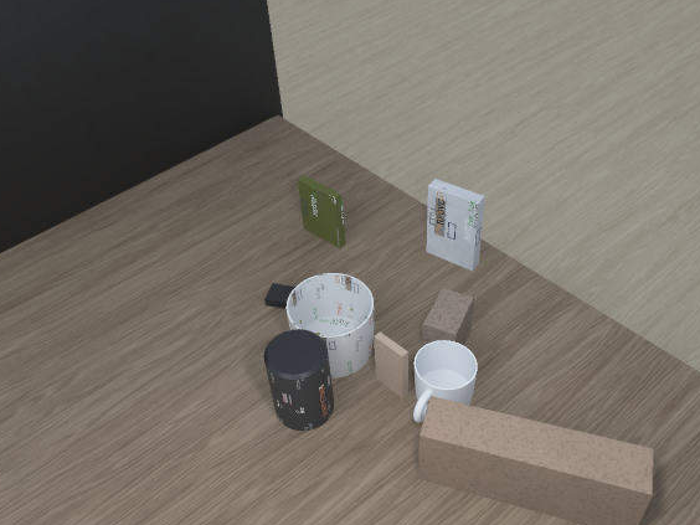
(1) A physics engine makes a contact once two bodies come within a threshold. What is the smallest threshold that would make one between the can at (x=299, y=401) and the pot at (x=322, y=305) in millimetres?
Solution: 9 millimetres
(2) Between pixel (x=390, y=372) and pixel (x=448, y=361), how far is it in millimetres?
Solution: 78 millimetres
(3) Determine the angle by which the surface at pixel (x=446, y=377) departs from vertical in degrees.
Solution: 90°
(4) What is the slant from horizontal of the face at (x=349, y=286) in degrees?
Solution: 89°
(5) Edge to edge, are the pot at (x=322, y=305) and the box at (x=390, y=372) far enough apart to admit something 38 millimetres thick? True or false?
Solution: false
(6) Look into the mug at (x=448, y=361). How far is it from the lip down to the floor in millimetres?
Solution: 52 millimetres
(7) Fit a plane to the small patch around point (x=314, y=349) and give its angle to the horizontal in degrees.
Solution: 0°
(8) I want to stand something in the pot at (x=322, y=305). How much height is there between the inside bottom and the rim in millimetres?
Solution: 78 millimetres
